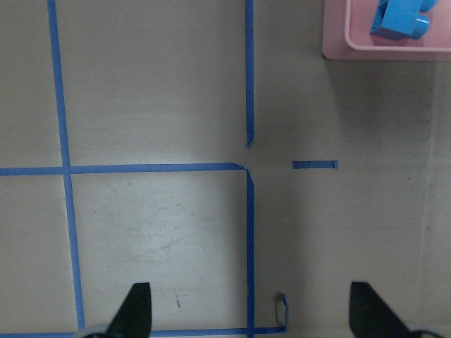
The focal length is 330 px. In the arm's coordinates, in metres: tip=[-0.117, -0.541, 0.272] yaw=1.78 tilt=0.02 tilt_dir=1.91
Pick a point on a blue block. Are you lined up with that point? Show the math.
Blue block: at (401, 16)
Spot straight below the gripper: (233, 190)
Gap right in the picture ~ 0.196 m
Gap up in the picture ~ 0.207 m
Picture right, in the arm's axes = (cos(yaw), sin(yaw)) = (cos(1.78), sin(1.78)) = (-0.208, 0.978)
Picture up, in the arm's axes = (-sin(yaw), cos(yaw)) = (-0.978, -0.208)
Move = gap right * picture right + gap up * picture up = 0.196 * (-0.208, 0.978) + 0.207 * (-0.978, -0.208) = (-0.243, 0.149) m
Target = tip + move = (-0.117, -0.541) + (-0.243, 0.149) = (-0.360, -0.392) m
Distance to move = sqrt((-0.243)**2 + 0.149**2) = 0.285 m
Lined up (within 0.02 m)? 0.285 >= 0.02, so no
